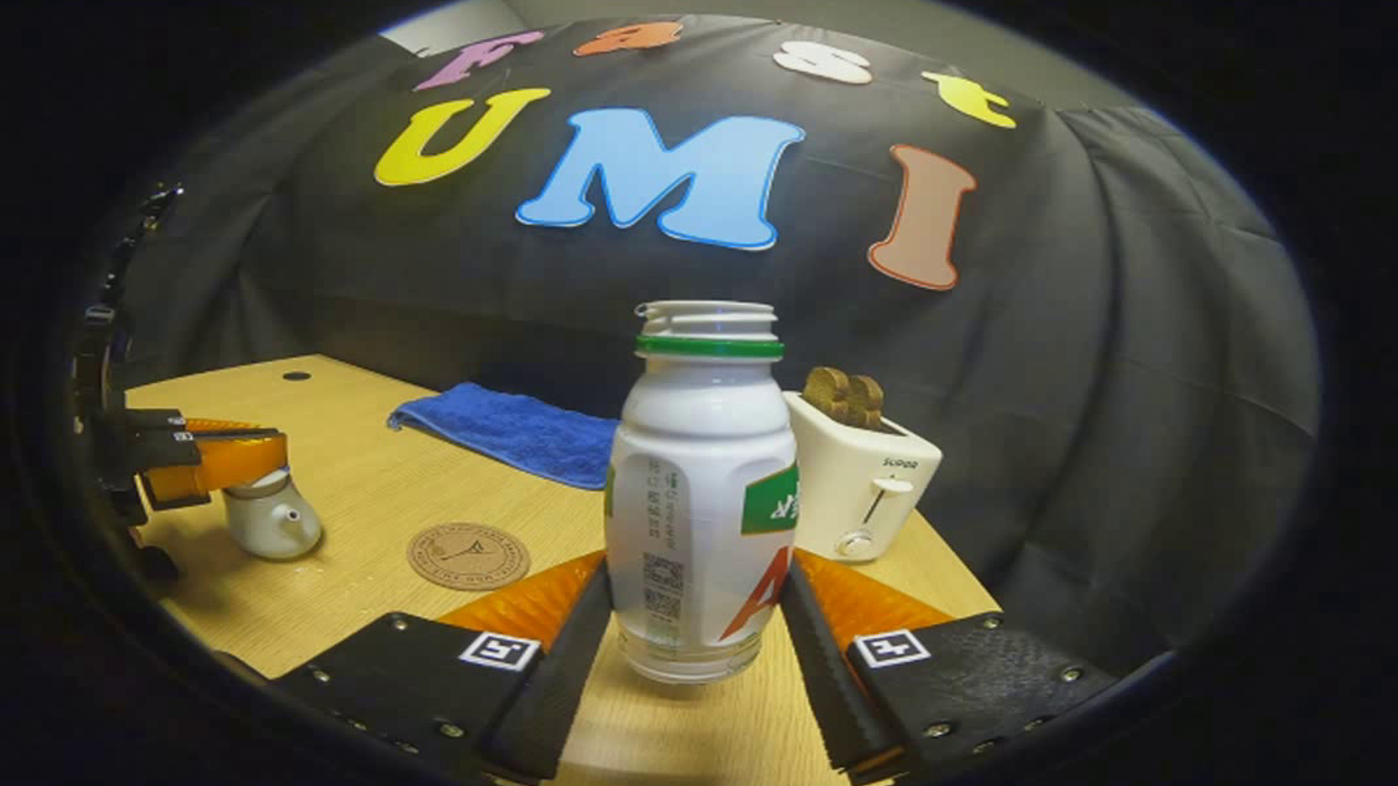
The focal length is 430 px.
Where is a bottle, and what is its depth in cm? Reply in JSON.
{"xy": [705, 483], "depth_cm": 10.2}
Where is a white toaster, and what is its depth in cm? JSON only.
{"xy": [867, 470], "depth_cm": 31.5}
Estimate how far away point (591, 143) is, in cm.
46.7
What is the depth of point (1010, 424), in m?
0.533
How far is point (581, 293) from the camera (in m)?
0.541
